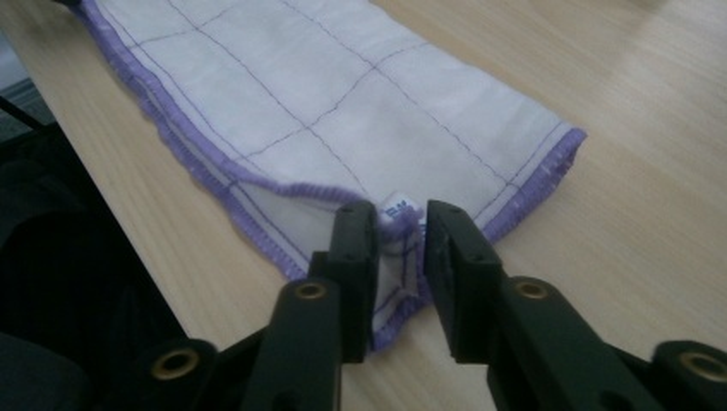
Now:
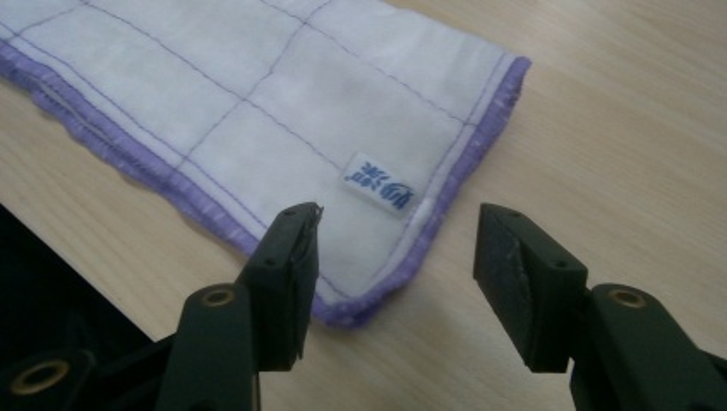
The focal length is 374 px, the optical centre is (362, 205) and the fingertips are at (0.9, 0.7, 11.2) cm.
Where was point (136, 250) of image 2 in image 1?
[186, 245]
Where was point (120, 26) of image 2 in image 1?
[219, 51]
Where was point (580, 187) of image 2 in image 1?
[622, 269]
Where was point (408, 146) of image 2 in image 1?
[447, 195]
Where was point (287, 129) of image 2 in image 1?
[340, 161]
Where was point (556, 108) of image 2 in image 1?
[611, 184]
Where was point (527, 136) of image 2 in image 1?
[574, 206]
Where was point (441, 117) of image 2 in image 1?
[485, 173]
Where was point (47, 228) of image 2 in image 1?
[122, 212]
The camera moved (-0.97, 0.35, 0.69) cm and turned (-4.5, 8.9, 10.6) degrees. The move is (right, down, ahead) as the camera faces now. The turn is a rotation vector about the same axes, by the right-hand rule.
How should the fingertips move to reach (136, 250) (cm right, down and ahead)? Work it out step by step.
Same point in image 1: (186, 245)
Lens distortion: small
Without the rotation = (186, 245) rotated by (4.5, -8.9, -10.6) degrees = (120, 258)
Disparity in x = 120 - 136 = -16 px
Pixels from centre = 120 - 362 = -242 px
Depth = (focal length * move right - pixels from centre * move ahead) / disparity = (374 * (-0.97) - (-242) * 0.69) / (-16) = (-362.78 - (-166.98)) / (-16) = -195.8 / (-16) = 12.2 cm
Right of the camera = (x - centre x) * depth / focal length = (136 - 362) * 12.2 / 374 = -7.4 cm
Down from the camera = (y - centre y) * depth / focal length = (250 - 205) * 12.2 / 374 = 1.5 cm
Offset = (right, down, depth) - fingertips = (-7.4, 1.5, 12.2) - (0.9, 0.7, 11.2) = (-8.3, 0.8, 1.0) cm
Is that point where the fingertips would close? no
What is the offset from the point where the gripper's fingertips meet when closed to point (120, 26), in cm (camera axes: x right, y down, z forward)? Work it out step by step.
Same point in image 1: (219, 51)
Lens distortion: small, but the point shifts too little to triangulate reliably
Estimated depth: about 17.4 cm
Right of the camera: about -11.4 cm
Down from the camera: about -8.4 cm
Offset = (right, down, depth) - fingertips = (-11.4, -8.4, 17.4) - (0.9, 0.7, 11.2) = (-12.3, -9.1, 6.2) cm
Is that point where the fingertips would close? no
